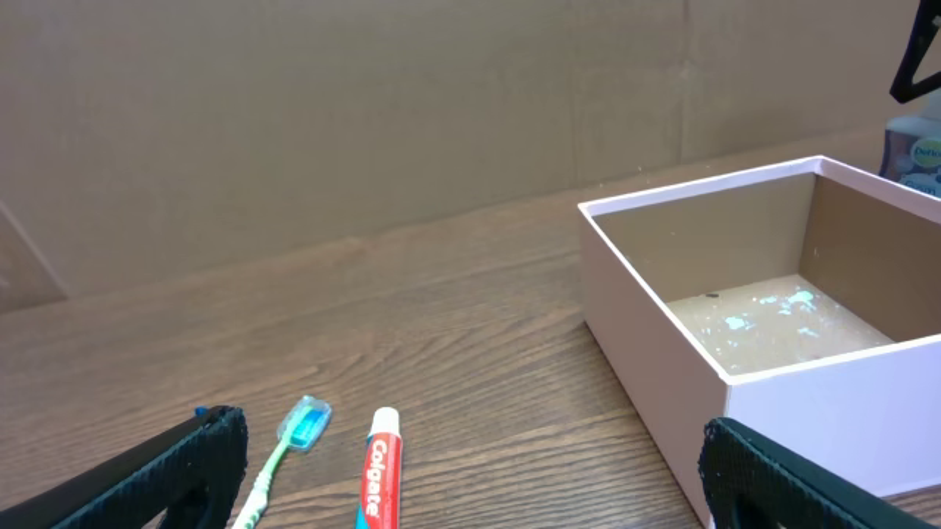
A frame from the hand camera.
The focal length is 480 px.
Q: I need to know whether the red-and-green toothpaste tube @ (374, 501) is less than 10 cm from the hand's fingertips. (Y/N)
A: N
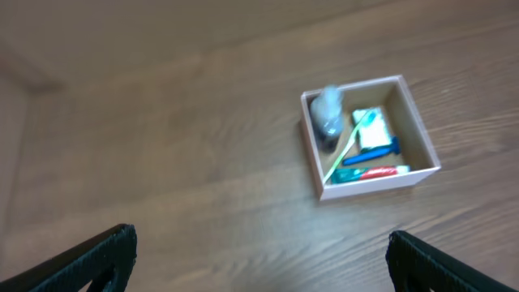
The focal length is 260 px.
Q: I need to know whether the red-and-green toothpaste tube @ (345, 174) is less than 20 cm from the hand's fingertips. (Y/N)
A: N
